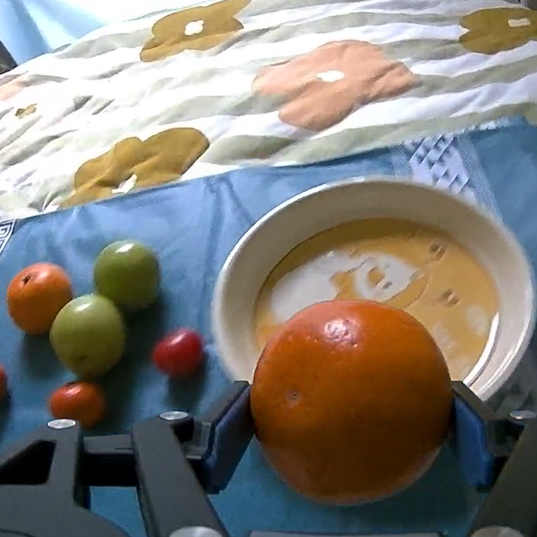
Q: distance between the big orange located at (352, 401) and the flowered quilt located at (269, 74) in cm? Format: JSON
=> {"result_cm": 90.5}
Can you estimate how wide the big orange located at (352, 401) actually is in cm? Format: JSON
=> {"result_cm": 5.0}
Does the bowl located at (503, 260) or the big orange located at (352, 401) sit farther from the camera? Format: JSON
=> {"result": "bowl"}
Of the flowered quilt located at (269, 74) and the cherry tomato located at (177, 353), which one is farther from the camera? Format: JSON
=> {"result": "flowered quilt"}
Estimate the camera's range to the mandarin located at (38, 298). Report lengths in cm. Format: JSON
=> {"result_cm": 33.7}
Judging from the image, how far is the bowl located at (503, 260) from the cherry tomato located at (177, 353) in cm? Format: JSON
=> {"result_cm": 21.8}
